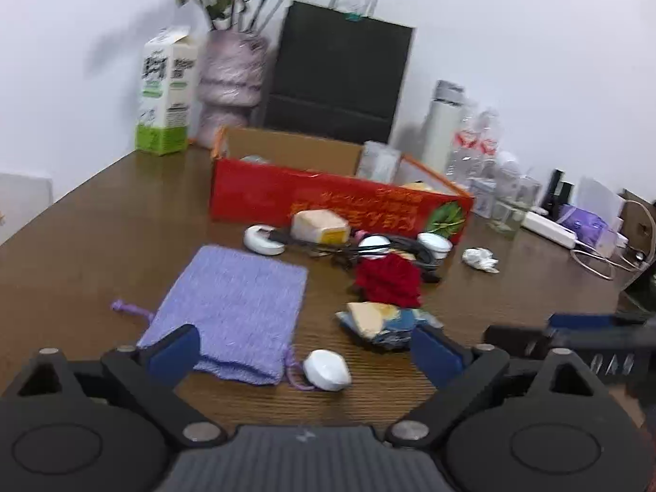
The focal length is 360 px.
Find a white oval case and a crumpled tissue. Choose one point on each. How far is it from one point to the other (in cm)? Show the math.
White oval case: at (326, 370), depth ≈ 19.3 cm
Crumpled tissue: at (481, 260), depth ≈ 39.1 cm
Offset across the image ≈ 20.3 cm
Depth offset = 39.1 - 19.3 = 19.8 cm
Total distance = √(offset across the image² + depth offset²) = √(20.3² + 19.8²) = 28.4 cm
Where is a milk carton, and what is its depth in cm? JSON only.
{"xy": [165, 97], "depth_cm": 52.8}
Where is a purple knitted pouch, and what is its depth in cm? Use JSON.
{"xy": [234, 307], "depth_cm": 24.4}
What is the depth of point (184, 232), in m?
0.338
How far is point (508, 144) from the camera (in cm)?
80.3
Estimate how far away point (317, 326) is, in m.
0.252
